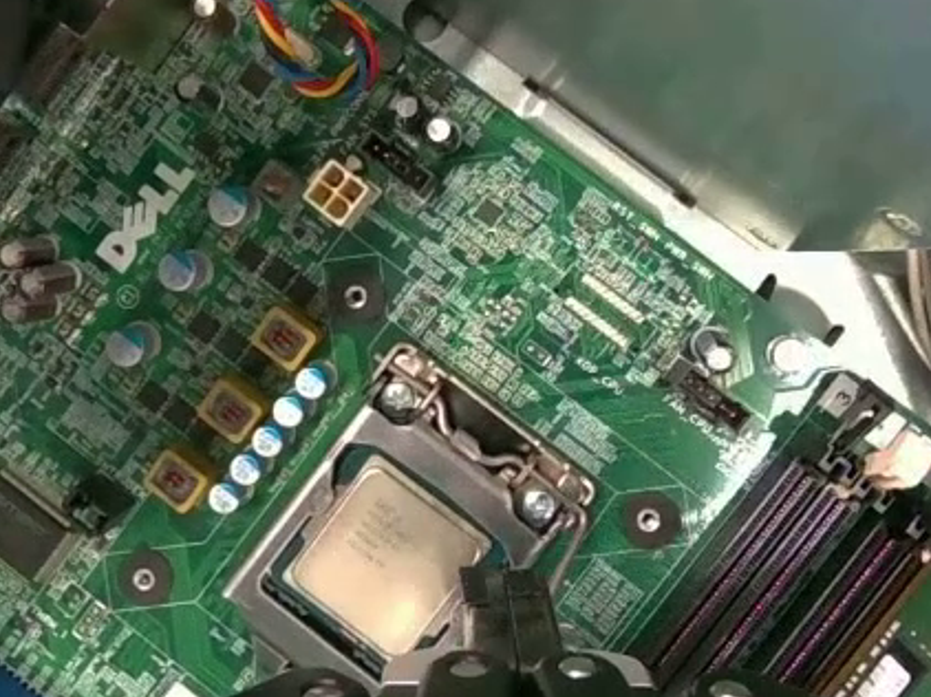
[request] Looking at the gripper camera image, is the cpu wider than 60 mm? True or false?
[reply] False.
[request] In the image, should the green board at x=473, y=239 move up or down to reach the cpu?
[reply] Down.
